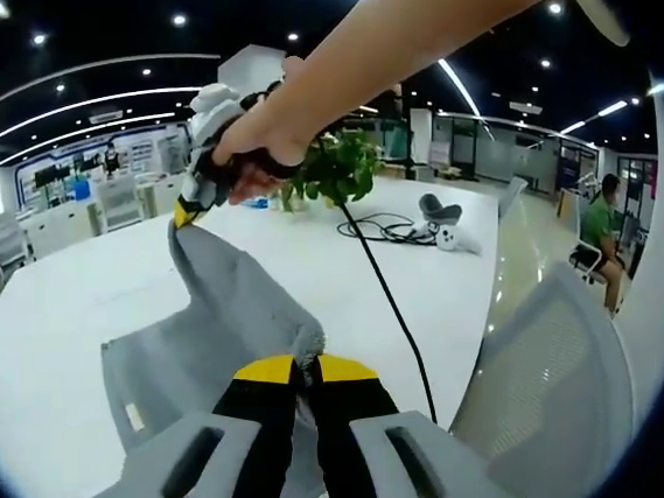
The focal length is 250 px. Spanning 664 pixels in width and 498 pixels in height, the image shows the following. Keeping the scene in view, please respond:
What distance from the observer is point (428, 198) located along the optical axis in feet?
2.81

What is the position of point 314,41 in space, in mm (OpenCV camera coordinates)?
(-222, -3301, 2895)

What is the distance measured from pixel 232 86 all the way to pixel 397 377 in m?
4.06

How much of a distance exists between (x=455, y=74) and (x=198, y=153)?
5950mm

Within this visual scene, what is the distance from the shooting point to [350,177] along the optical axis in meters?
0.73

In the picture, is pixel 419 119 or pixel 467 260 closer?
pixel 467 260

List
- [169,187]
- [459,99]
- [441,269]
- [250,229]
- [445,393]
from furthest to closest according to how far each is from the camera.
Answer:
1. [459,99]
2. [169,187]
3. [250,229]
4. [441,269]
5. [445,393]

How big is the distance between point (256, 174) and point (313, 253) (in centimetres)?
31.4

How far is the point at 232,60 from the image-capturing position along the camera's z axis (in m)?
2.75

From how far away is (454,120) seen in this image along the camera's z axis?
5.72m

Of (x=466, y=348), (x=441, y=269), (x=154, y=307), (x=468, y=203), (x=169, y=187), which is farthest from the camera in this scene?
(x=169, y=187)

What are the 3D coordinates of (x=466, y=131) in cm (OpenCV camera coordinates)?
(385.7, -327.8, 566.4)

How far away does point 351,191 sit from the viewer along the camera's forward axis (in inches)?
28.86

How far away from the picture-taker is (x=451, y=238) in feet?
1.98

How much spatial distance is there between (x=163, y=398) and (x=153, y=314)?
0.712 ft

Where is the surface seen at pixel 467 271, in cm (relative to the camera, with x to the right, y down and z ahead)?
(31.6, 5.3, 51.2)

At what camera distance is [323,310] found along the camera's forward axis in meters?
0.40

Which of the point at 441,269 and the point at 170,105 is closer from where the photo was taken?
the point at 441,269

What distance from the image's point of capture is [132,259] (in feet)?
1.76

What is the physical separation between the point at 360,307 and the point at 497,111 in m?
7.49

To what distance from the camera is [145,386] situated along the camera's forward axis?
19.5 centimetres

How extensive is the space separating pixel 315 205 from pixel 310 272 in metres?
0.54

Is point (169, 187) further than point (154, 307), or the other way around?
point (169, 187)
